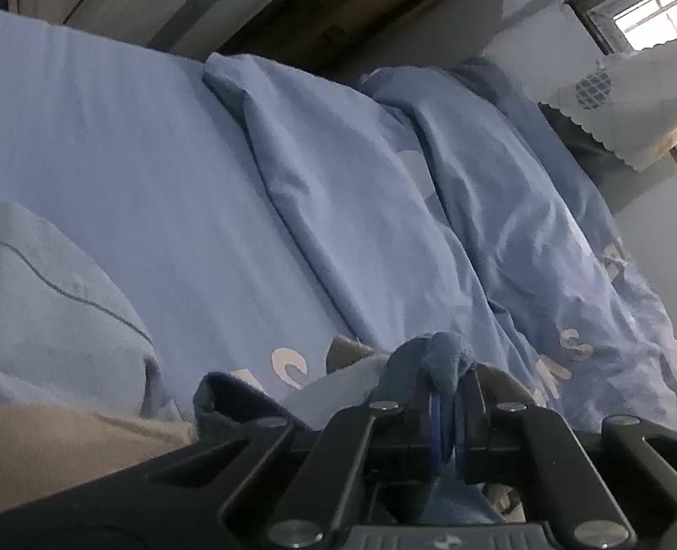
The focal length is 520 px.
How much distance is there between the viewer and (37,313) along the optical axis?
201 mm

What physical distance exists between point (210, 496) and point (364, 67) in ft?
4.099

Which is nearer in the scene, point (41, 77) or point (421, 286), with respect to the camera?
point (41, 77)

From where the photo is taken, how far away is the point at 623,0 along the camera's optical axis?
3.405 ft

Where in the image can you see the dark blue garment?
[439,359]

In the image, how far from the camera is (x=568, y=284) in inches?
29.80

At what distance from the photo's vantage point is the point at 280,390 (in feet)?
1.171

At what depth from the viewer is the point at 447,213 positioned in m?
0.752

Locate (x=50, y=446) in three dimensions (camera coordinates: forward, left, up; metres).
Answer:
(0.126, 0.085, -0.048)

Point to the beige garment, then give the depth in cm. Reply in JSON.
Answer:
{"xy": [51, 436], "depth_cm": 12.9}

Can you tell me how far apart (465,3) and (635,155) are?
0.567 meters

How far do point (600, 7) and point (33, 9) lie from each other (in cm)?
126.7

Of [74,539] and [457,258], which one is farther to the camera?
[457,258]

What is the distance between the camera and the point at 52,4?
655 mm

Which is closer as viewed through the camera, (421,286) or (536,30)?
(421,286)

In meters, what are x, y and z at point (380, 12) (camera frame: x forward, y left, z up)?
(1.025, -0.071, 0.566)

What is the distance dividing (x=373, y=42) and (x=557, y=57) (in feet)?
1.454

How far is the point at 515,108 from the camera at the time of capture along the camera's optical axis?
98.3cm

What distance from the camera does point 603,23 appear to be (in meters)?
1.061
